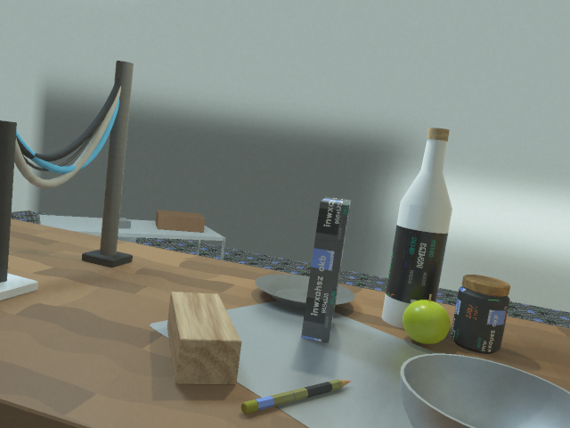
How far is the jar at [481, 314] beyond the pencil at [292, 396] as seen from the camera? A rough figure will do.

Approximately 21 centimetres.

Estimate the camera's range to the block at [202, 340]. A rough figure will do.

Approximately 48 centimetres.

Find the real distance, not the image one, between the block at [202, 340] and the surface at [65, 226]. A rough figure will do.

Approximately 145 centimetres.

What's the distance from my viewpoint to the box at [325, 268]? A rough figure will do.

Approximately 64 centimetres.

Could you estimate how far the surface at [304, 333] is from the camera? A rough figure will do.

Approximately 65 centimetres.

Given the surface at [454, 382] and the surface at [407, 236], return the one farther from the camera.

The surface at [407, 236].

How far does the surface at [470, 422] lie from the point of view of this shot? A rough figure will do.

Approximately 47 centimetres.

